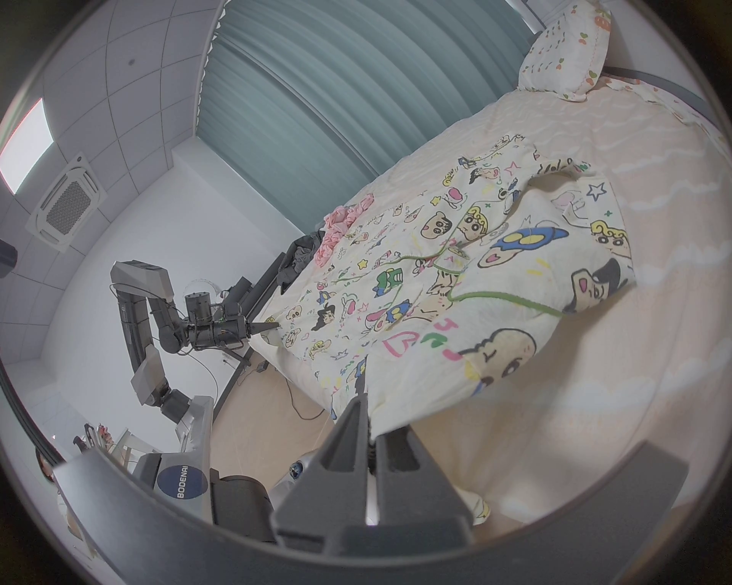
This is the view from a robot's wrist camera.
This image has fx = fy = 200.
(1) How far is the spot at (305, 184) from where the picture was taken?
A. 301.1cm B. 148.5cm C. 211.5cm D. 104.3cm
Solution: C
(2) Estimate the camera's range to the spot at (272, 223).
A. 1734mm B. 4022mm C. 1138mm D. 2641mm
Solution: D
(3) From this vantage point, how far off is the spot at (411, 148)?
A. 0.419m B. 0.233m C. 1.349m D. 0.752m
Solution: C
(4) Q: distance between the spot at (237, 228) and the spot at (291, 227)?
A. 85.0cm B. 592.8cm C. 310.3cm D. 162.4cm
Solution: A
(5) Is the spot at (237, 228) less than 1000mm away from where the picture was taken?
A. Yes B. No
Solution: B
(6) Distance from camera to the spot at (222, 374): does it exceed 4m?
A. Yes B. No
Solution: B
